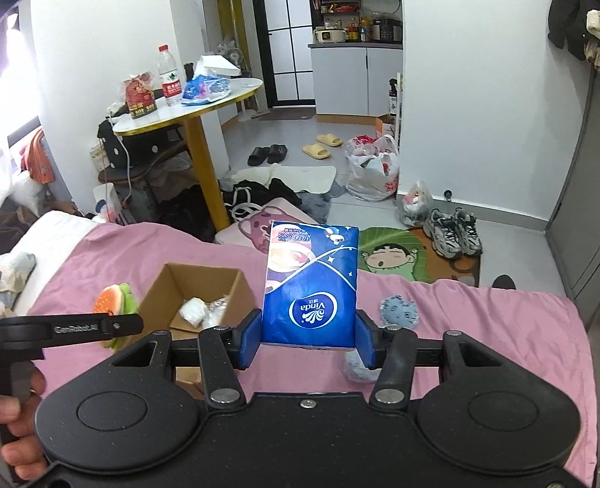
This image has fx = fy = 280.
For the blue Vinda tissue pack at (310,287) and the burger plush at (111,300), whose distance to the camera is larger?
burger plush
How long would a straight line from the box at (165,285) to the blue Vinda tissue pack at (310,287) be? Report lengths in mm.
407
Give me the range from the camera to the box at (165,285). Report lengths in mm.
449
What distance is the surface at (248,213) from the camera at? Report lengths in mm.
1364
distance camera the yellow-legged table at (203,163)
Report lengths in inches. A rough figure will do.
40
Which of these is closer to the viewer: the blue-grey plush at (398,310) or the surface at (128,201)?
blue-grey plush at (398,310)
